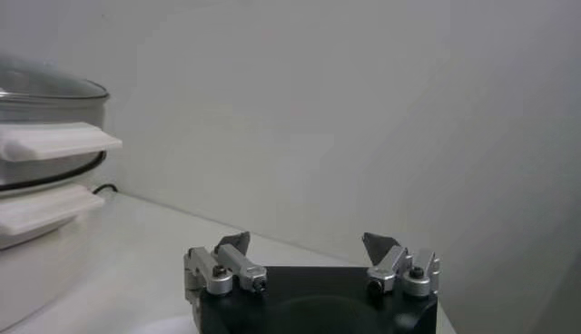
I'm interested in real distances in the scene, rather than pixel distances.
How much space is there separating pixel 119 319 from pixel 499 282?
567 mm

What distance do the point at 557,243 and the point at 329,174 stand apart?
37.6 centimetres

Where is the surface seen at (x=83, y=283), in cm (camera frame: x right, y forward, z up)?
(-25.5, 35.6, -13.9)

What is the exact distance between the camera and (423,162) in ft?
1.594

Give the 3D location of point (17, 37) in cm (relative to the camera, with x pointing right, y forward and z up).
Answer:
(-53.6, 57.5, 25.3)

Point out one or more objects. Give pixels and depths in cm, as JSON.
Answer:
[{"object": "steamer", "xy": [36, 122], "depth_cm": 23.2}]

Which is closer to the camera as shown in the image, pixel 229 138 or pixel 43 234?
pixel 43 234

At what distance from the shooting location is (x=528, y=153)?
1.476ft

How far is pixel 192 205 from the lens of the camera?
0.585 m

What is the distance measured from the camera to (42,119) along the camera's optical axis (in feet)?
0.775

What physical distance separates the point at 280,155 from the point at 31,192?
0.352m

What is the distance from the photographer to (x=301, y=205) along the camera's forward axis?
54.4 cm

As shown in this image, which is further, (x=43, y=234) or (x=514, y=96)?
(x=514, y=96)

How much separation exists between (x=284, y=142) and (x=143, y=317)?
12.91 inches

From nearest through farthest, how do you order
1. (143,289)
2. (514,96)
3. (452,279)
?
(143,289) < (514,96) < (452,279)

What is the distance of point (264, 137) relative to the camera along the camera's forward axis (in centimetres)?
53.3

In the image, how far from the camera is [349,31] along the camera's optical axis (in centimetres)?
47.1

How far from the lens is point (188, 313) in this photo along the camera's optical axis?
13.87 inches
